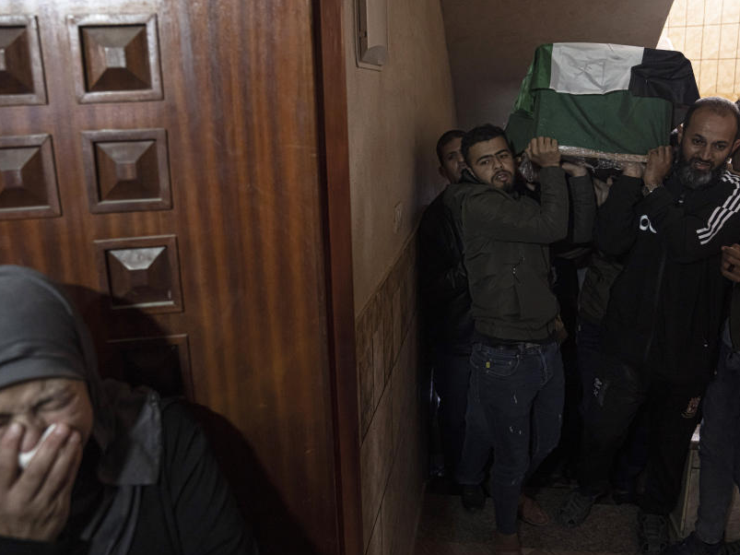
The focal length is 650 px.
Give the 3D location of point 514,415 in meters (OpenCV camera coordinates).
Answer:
(0.53, 0.50, 2.38)

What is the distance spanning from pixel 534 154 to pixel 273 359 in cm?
136

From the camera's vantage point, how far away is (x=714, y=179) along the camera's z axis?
2213mm

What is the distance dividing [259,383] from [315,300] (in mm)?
203

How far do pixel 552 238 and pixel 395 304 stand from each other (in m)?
0.58

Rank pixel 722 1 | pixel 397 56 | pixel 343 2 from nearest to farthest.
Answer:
1. pixel 343 2
2. pixel 397 56
3. pixel 722 1

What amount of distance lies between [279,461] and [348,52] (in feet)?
2.98

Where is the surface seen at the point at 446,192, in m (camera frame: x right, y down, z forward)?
(0.30, -0.33, 2.52)

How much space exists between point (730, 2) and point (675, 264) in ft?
12.6

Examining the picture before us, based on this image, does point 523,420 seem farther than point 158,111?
Yes

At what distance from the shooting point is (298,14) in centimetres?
115

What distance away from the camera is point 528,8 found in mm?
3512

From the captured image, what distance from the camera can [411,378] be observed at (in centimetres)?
263

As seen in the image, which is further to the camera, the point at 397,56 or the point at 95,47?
the point at 397,56

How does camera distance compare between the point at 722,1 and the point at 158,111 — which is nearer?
the point at 158,111

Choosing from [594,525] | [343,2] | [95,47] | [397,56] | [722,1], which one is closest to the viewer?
[95,47]

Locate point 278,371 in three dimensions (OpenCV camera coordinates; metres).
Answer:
(-0.18, 0.19, 1.29)

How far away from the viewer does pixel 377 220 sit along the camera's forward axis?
185 centimetres

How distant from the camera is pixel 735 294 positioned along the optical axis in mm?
2264

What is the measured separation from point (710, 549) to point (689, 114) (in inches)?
63.1

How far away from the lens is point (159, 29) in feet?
3.61

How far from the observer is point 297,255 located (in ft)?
4.10

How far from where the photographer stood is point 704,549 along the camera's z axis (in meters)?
2.46
